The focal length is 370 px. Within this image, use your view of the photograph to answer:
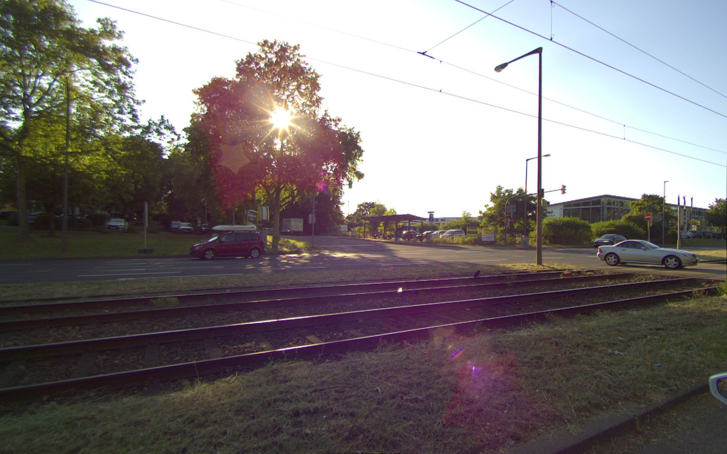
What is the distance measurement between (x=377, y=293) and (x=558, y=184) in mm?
33860

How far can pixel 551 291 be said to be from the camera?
9.56 meters

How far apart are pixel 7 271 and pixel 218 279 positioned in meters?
8.87

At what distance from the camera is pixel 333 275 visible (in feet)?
37.2

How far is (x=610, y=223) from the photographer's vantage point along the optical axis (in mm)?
58532

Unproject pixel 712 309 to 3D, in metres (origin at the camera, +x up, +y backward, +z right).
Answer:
(-1.36, -6.62, 6.15)

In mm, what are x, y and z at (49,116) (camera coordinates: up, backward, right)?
(6675, -22786, -19384)

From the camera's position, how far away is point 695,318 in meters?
5.92

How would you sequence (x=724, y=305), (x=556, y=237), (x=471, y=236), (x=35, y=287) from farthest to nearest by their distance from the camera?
(x=556, y=237), (x=471, y=236), (x=35, y=287), (x=724, y=305)

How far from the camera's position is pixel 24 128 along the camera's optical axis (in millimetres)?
23307

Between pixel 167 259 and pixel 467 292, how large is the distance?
625 inches

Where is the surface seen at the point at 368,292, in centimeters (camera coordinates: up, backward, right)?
(-145, -901, 5)

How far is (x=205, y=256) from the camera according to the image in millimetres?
22087

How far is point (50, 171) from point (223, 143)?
16.9 metres

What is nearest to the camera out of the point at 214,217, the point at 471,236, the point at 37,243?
the point at 37,243

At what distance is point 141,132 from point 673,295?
97.3 ft

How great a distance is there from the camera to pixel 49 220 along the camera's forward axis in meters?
32.0

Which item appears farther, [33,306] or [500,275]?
[500,275]

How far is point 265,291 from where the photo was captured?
9.30m

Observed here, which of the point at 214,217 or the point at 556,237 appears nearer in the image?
the point at 214,217

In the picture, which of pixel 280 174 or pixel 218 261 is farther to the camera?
pixel 280 174

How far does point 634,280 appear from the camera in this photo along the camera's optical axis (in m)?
11.8

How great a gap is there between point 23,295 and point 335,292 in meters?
6.54
